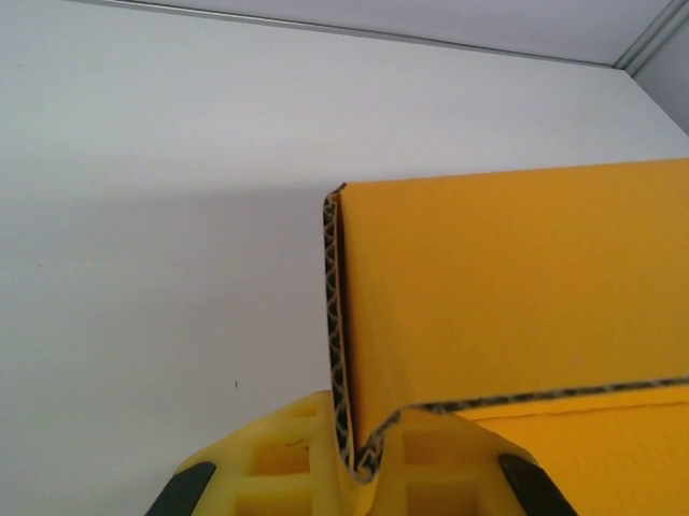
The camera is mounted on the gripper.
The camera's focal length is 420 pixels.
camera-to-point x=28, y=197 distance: 24.2 cm
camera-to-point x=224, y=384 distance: 22.0 cm
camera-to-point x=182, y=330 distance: 22.8 cm
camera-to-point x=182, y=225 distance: 26.5 cm
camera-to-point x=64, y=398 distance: 19.3 cm
